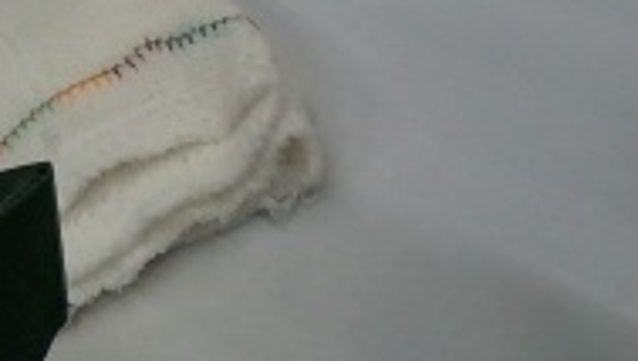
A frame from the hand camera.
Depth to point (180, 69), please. 15.8 centimeters.
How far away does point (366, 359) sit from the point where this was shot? 13.6 centimeters.
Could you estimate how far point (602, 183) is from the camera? 14.3 centimeters.
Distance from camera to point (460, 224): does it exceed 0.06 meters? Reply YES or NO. YES.
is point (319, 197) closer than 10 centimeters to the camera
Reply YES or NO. NO.
